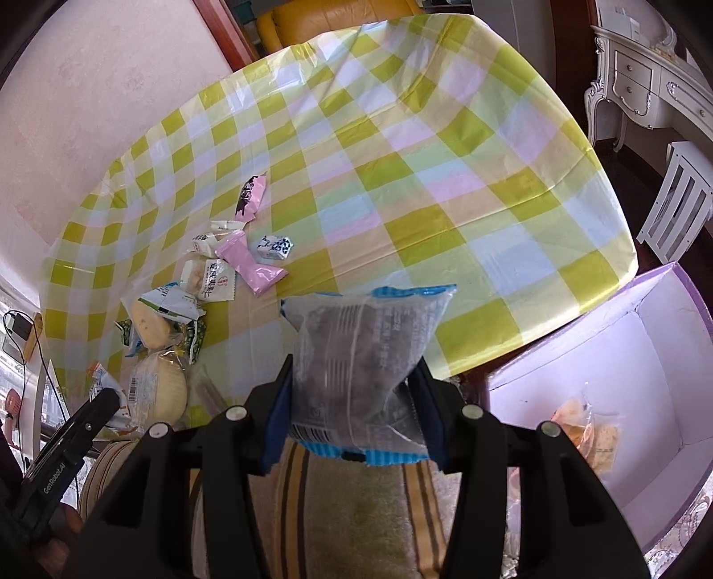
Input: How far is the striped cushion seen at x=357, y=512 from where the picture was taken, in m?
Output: roughly 0.102 meters
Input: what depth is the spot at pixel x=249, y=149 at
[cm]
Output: roughly 42.9 centimeters
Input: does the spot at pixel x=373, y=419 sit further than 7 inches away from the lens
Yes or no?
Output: no
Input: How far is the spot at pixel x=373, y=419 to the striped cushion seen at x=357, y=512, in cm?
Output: roughly 6.2 centimeters
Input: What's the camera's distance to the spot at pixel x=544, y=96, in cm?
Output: roughly 17.1 centimeters
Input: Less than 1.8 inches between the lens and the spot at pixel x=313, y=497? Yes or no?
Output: no
